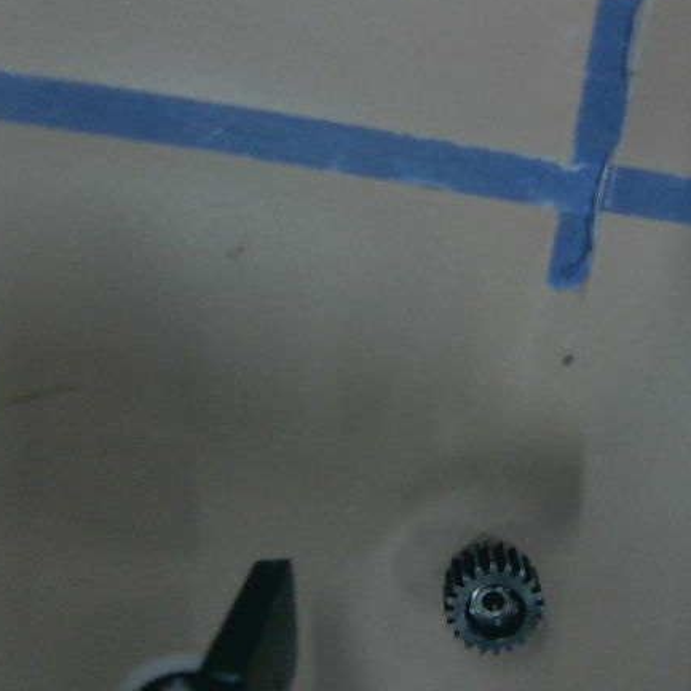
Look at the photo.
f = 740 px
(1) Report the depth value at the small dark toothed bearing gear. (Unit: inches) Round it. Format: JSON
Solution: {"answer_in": 7}
